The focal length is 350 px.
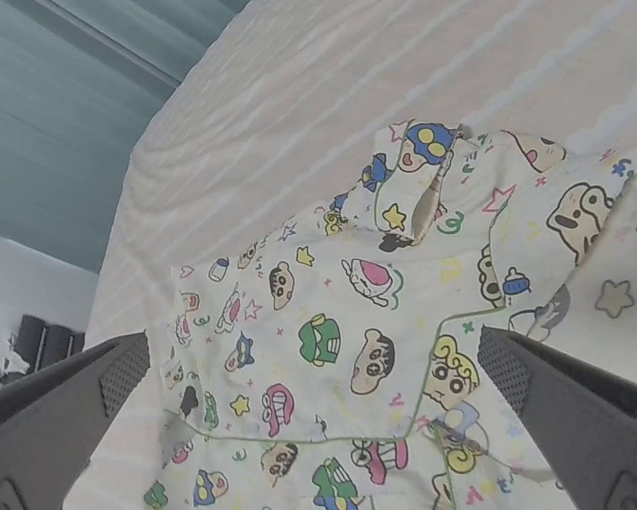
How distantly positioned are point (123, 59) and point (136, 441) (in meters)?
1.439

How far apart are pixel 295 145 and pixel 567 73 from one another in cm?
34.0

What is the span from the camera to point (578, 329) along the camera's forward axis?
0.191 metres

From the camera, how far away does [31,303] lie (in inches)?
76.70

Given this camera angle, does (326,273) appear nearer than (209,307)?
Yes

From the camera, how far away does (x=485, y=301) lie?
0.239 m

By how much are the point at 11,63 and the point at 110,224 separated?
1.118 meters

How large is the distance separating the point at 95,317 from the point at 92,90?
1.059 metres

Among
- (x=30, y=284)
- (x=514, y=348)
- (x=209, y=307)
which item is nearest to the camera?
(x=514, y=348)

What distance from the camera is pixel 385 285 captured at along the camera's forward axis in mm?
303

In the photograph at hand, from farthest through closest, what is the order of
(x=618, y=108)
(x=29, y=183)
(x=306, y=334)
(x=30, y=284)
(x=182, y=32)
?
(x=30, y=284) > (x=29, y=183) > (x=182, y=32) > (x=306, y=334) > (x=618, y=108)

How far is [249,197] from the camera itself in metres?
0.515

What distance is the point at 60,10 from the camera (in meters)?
0.990

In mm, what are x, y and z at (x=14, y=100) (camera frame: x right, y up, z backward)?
(-1469, 648, -1243)

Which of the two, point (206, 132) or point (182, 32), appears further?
point (182, 32)

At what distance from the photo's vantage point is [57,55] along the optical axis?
44.88 inches

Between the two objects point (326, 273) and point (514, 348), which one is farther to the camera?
point (326, 273)

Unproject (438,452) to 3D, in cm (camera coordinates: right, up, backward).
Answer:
(7.7, -13.2, -22.3)

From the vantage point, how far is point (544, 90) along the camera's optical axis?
0.234 meters

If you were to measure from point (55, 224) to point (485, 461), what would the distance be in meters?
2.481

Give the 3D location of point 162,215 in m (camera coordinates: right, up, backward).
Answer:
(-0.355, 0.080, -0.769)

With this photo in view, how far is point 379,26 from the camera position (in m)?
0.415

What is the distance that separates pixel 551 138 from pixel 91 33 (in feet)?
5.363
